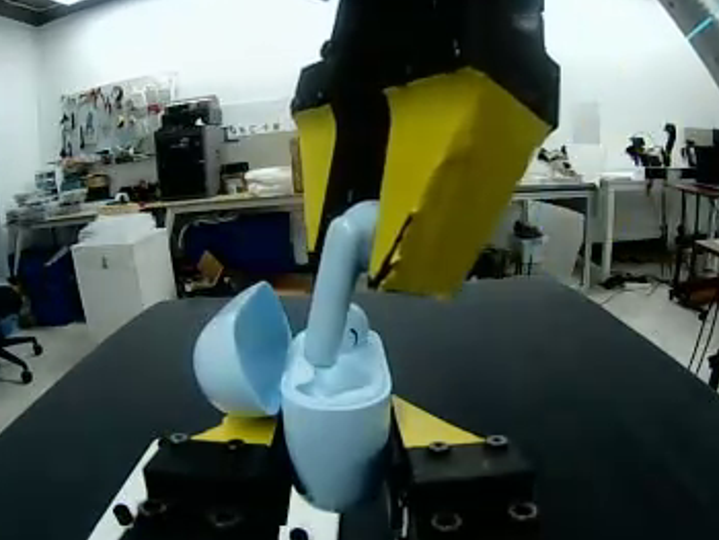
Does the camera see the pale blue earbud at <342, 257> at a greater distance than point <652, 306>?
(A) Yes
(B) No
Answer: (B)
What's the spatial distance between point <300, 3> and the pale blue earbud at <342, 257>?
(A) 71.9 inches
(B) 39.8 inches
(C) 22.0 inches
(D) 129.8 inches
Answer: (D)
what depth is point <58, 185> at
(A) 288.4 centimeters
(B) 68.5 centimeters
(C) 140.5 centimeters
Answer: (A)
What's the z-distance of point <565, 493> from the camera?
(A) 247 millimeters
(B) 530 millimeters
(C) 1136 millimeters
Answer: (A)
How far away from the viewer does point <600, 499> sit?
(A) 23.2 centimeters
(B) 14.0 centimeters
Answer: (A)
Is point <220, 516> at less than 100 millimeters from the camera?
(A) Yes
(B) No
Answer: (A)
